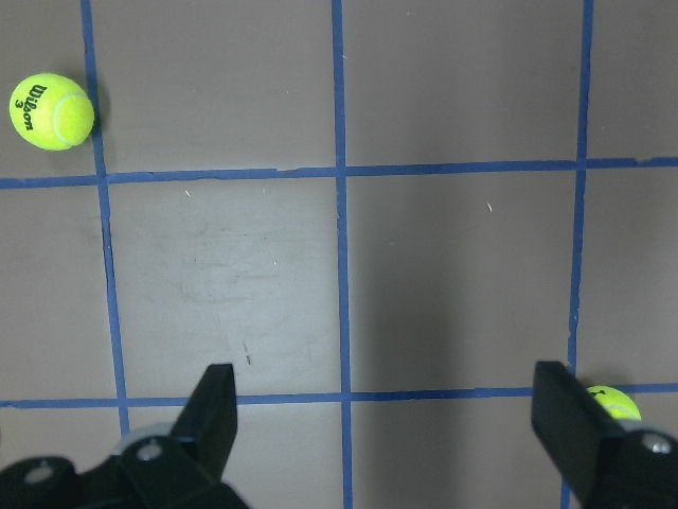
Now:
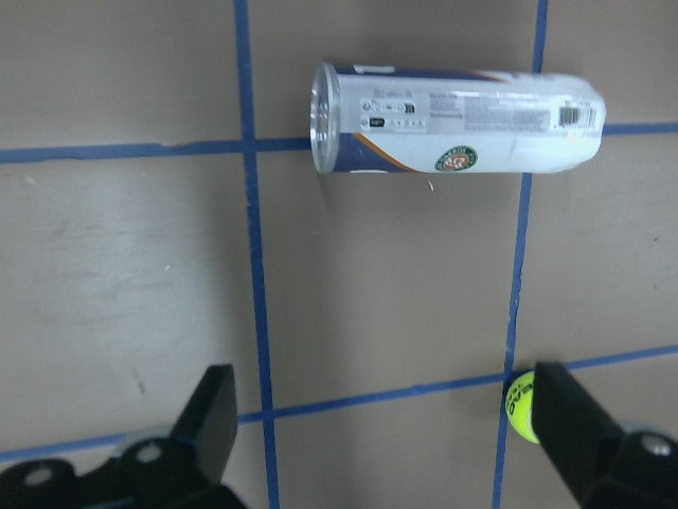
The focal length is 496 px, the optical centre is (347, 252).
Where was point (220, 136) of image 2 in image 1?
[320, 164]
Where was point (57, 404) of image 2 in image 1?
[187, 365]
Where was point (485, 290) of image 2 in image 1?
[543, 303]
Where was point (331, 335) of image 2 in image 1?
[401, 331]
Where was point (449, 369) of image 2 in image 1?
[510, 375]
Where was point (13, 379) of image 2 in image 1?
[159, 341]
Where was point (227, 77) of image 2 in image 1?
[327, 121]
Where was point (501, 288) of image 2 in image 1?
[559, 303]
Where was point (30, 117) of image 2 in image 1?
[192, 149]
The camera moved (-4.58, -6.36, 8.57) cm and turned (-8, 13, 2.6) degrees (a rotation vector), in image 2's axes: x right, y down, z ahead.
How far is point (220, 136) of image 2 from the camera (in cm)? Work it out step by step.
In image 1: (320, 164)
Lens distortion: small
Corrected for the turn = (320, 164) rotated by (8, -13, -2.6) degrees = (194, 89)
Disparity in y = 89 − 136 = -47 px
Pixels from centre = 89 − 252 = -163 px
Depth = (focal length × move down − pixels from centre × move ahead) ÷ disparity = (496 × (-6.36) − (-163) × 8.57) ÷ (-47) = (-3154.56 − (-1396.91)) ÷ (-47) = -1757.65 ÷ (-47) = 37.4 cm
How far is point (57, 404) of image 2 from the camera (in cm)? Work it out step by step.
In image 1: (187, 365)
Lens distortion: small
Corrected for the turn = (187, 365) rotated by (8, -13, -2.6) degrees = (61, 312)
Disparity in y = 312 − 404 = -92 px
Pixels from centre = 312 − 252 = 60 px
Depth = (focal length × move down − pixels from centre × move ahead) ÷ disparity = (496 × (-6.36) − 60 × 8.57) ÷ (-92) = (-3154.56 − 514.2) ÷ (-92) = -3668.76 ÷ (-92) = 39.9 cm
